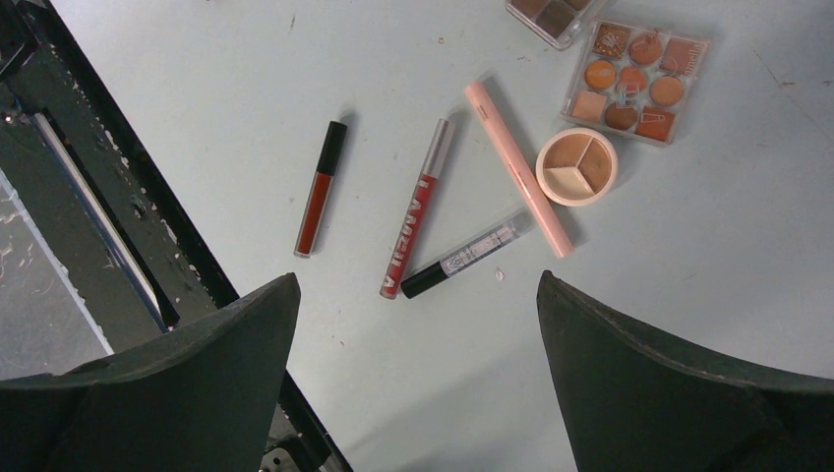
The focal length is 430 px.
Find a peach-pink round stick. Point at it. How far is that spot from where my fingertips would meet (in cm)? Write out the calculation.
Where the fingertips would meet: at (415, 284), depth ≈ 14.9 cm
Peach-pink round stick: at (519, 171), depth ≈ 27.9 cm
Ahead = object depth - fingertip depth = 27.9 - 14.9 = 13.0 cm
Right of the fingertips ≈ 6.7 cm
Down from the fingertips ≈ -5.9 cm
Distance = √(ahead² + right² + down²) = √(13.0² + 6.7² + (-5.9)²) = 15.8 cm
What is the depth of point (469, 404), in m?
0.313
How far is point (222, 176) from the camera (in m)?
0.344
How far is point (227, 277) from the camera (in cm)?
35.1
